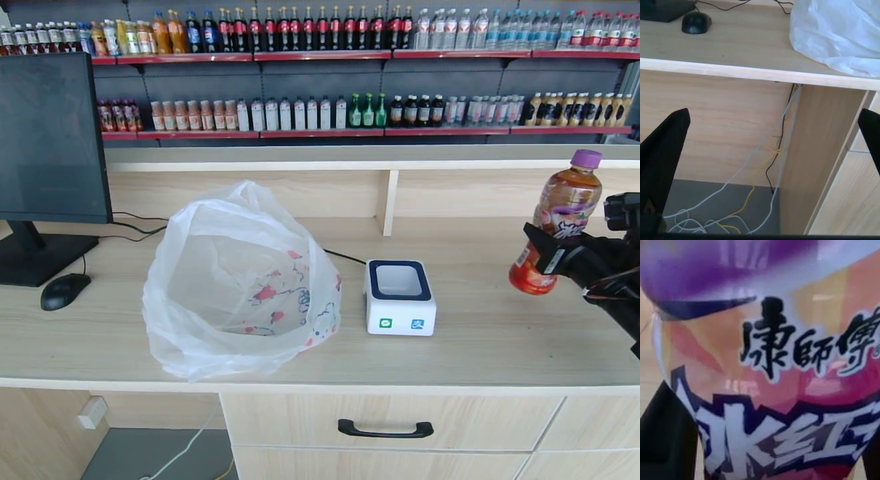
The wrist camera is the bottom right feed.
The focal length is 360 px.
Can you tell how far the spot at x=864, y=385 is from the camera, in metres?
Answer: 0.070 metres
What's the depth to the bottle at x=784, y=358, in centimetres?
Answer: 6.5 centimetres
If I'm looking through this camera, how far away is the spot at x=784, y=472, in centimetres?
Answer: 8.0 centimetres
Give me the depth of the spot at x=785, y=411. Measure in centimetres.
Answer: 7.1 centimetres
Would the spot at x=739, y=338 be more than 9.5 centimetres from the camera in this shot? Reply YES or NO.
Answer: NO
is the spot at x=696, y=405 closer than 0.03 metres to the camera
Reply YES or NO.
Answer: NO
